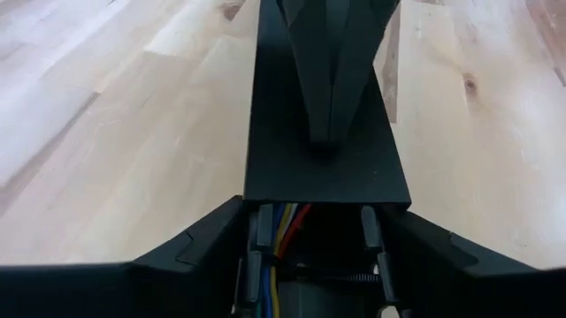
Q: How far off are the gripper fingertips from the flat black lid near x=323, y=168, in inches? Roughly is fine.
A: 1
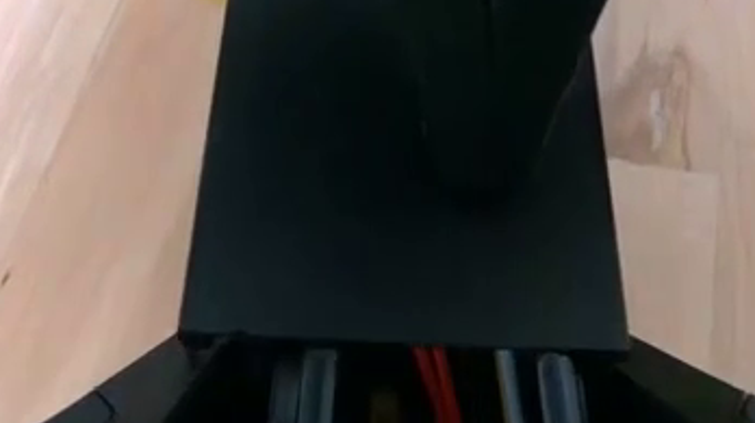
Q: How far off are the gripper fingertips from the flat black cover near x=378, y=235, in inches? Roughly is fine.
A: 1
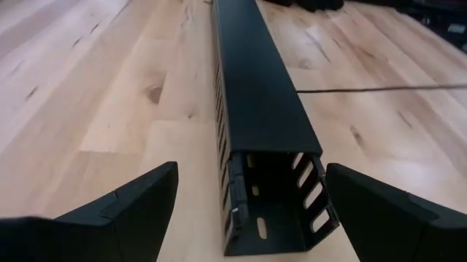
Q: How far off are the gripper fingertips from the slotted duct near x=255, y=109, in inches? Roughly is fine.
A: 2
